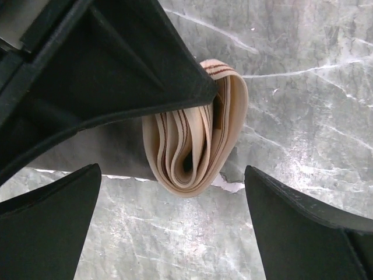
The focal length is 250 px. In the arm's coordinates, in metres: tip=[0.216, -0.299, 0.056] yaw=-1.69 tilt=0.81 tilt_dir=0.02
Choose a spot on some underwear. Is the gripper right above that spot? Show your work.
Underwear: at (197, 140)
Going straight down, the gripper lands at: (171, 171)
Gap right in the image ≈ 0.016 m
Gap up in the image ≈ 0.019 m
Image right, in the arm's axes = (cos(yaw), sin(yaw)) = (cos(-1.69), sin(-1.69)) = (-0.119, -0.993)
Image up, in the arm's axes = (-sin(yaw), cos(yaw)) = (0.993, -0.119)
Move = gap right * image right + gap up * image up = 0.016 * (-0.119, -0.993) + 0.019 * (0.993, -0.119) = (0.017, -0.018) m
Goal = tip + move = (0.216, -0.299) + (0.017, -0.018) = (0.233, -0.317) m
Length of the move = sqrt(0.017^2 + (-0.018)^2) = 0.025 m
Lined up (within 0.02 m)? 0.025 >= 0.02, so no
